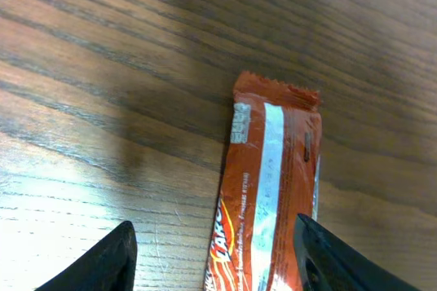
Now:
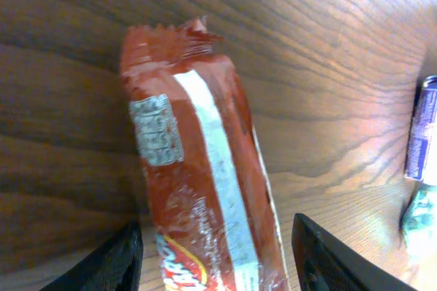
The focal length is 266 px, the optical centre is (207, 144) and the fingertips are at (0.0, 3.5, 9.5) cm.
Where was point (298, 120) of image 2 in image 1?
[425, 164]
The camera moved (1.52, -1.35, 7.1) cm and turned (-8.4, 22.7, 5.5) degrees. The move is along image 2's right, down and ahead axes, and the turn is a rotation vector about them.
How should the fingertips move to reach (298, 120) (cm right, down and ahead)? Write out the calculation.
Match in image 1: (425, 164)
Lens distortion: small, but the parallax is too slight for a reliable depth
Estimated depth ~ 15.6 cm
Right of the camera = (x - centre x) * depth / focal length = (298 - 207) * 15.6 / 266 = 5.3 cm
Down from the camera = (y - centre y) * depth / focal length = (120 - 144) * 15.6 / 266 = -1.4 cm
From the fingertips = (right, down, depth) - fingertips = (5.3, -1.4, 15.6) - (0.0, 3.5, 9.5) = (5.3, -4.9, 6.1) cm
Is that point where the fingertips would close? no
